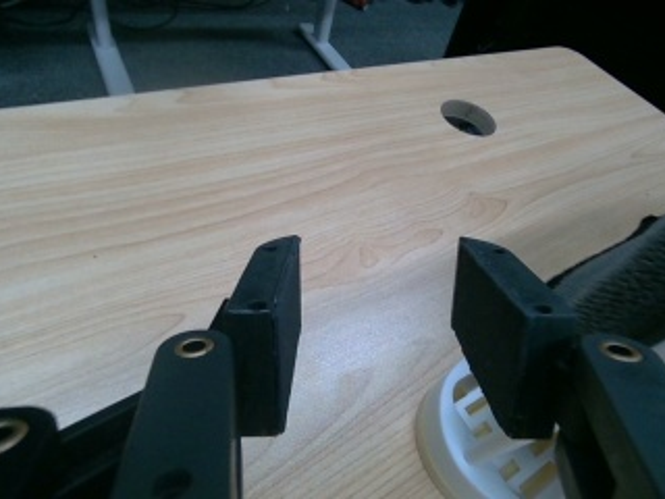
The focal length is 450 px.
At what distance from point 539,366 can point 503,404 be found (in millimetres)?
10

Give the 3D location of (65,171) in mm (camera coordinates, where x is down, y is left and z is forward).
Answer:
(-43, 149, 252)

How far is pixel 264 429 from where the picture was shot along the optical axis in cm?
7.9

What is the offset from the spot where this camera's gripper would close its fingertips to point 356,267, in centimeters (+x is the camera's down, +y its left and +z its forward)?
(0.2, -0.3, 14.0)

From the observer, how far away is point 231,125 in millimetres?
307

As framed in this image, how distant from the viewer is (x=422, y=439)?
0.192 metres

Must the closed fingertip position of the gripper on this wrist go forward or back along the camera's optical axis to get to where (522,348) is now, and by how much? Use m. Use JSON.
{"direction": "back", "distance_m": 0.040}

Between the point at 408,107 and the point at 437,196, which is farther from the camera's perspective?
the point at 408,107

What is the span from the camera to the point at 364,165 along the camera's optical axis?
0.311 metres

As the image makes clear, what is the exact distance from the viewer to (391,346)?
0.226 metres

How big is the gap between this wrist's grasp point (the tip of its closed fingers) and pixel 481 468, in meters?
0.105

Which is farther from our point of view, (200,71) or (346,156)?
(200,71)

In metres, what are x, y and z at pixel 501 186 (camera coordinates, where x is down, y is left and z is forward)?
(-0.046, -0.124, 0.330)

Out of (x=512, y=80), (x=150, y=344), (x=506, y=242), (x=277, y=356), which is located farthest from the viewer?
(x=512, y=80)

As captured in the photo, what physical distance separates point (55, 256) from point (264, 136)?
0.150 m

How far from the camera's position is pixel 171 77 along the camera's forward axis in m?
1.361

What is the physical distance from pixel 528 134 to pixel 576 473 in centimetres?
37.1

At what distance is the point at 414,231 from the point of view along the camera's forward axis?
11.06 inches

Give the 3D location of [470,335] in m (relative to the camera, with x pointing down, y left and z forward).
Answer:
(0.018, -0.029, 0.095)

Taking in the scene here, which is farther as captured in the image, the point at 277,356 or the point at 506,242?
the point at 506,242

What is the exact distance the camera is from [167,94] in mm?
313

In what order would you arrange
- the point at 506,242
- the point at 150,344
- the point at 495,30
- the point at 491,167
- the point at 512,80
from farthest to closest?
the point at 495,30, the point at 512,80, the point at 491,167, the point at 506,242, the point at 150,344

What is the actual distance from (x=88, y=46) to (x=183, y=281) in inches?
57.88

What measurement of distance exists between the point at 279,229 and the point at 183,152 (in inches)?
3.24

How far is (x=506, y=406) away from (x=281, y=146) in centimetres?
25.5

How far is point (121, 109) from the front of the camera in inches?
11.55

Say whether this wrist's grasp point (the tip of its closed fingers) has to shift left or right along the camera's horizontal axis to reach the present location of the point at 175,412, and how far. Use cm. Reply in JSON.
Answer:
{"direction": "left", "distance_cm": 2.9}
